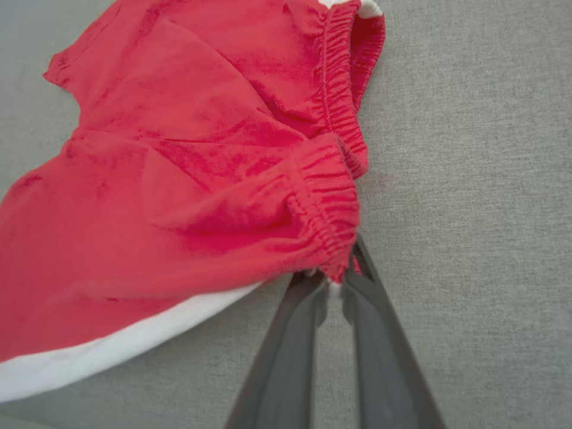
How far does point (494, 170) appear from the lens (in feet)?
0.476

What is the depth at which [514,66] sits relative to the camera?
157mm

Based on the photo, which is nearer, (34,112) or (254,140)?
(254,140)

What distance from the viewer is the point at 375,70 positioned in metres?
0.184

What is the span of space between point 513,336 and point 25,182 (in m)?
0.335

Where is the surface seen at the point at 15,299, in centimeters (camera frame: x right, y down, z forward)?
(-17.7, 5.6, 20.7)

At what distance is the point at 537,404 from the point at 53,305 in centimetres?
26.6

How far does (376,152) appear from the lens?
0.169 m

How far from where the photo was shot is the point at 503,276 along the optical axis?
13.4cm

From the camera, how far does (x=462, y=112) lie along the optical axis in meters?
0.159

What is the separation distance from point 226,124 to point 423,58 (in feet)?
0.430

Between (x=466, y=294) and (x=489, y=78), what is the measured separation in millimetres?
127

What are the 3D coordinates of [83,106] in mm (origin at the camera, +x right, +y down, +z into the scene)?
(-167, -90, 260)

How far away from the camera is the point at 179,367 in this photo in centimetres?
18.5

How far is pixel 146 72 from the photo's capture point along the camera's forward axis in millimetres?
224

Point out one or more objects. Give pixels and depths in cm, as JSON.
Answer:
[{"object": "garment", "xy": [180, 179], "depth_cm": 18.3}]

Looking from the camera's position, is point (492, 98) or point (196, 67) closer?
point (492, 98)
